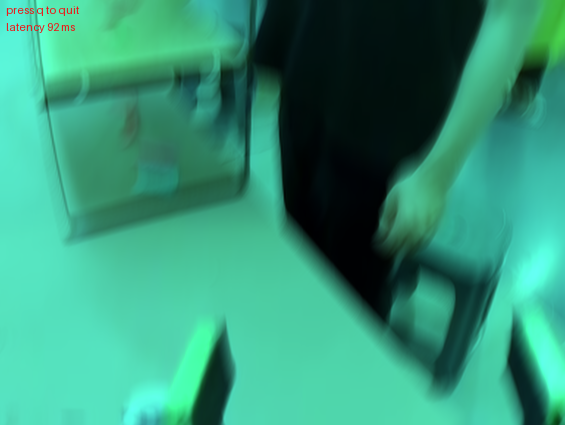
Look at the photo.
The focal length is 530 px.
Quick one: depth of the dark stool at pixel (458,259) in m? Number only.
1.20
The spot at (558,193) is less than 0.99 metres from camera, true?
Nope
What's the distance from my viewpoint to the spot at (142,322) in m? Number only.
0.44
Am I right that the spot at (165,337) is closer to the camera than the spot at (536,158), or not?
Yep
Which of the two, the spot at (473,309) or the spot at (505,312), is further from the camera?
spot at (505,312)
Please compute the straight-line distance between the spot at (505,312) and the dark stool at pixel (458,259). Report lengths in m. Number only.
0.60
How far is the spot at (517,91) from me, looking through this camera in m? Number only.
3.00
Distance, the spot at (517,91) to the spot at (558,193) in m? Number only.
1.00
